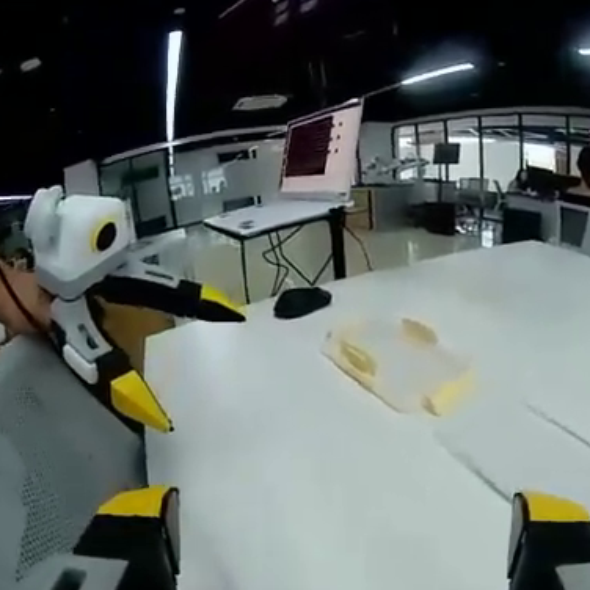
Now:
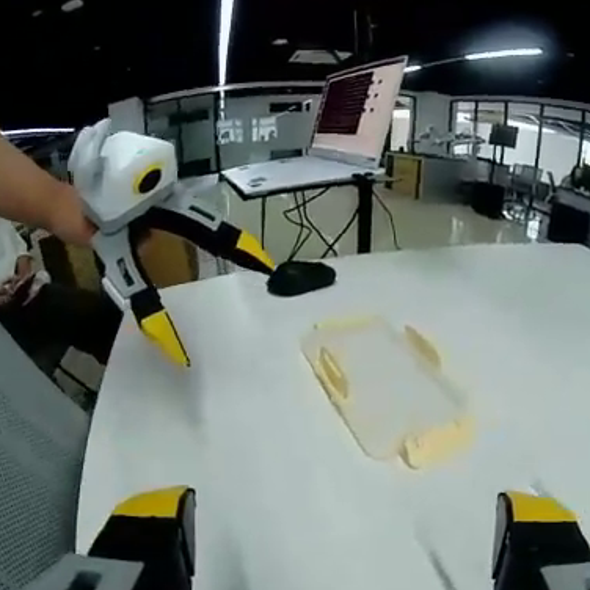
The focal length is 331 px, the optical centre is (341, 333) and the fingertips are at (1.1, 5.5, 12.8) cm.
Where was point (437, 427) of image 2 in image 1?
[449, 385]
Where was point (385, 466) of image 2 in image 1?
[413, 417]
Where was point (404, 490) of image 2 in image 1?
[431, 430]
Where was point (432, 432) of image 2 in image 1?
[445, 388]
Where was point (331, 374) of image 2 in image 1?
[357, 361]
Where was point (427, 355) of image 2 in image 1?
[425, 338]
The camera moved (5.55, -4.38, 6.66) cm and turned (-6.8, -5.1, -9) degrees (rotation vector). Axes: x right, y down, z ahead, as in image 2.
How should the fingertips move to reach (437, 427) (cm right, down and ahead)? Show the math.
Match in image 1: (449, 385)
Lens distortion: small
Without the rotation = (449, 385) rotated by (6.8, 5.1, 9) degrees = (474, 365)
Disparity in y = 365 - 427 = -62 px
Pixels from centre = 365 - 333 = 32 px
Depth = (focal length · move down - pixels from centre · move ahead) / disparity = (331 · (-4.38) - 32 · 6.66) / (-62) = (-1449.78 - 213.12) / (-62) = -1662.9 / (-62) = 26.8 cm
Right of the camera ≈ 8.3 cm
Down from the camera ≈ 8.1 cm
Offset = (right, down, depth) - fingertips = (8.3, 8.1, 26.8) - (1.1, 5.5, 12.8) = (7.2, 2.6, 14.0) cm
Would closing now pinch that exact spot? no
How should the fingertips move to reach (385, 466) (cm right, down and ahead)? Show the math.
Match in image 1: (413, 417)
Lens distortion: small
Without the rotation = (413, 417) rotated by (6.8, 5.1, 9) degrees = (431, 390)
Disparity in y = 390 - 466 = -76 px
Pixels from centre = 390 - 333 = 57 px
Depth = (focal length · move down - pixels from centre · move ahead) / disparity = (331 · (-4.38) - 57 · 6.66) / (-76) = (-1449.78 - 379.62) / (-76) = -1829.4 / (-76) = 24.1 cm
Right of the camera ≈ 3.4 cm
Down from the camera ≈ 10.4 cm
Offset = (right, down, depth) - fingertips = (3.4, 10.4, 24.1) - (1.1, 5.5, 12.8) = (2.3, 4.9, 11.3) cm
Would closing now pinch that exact spot? no
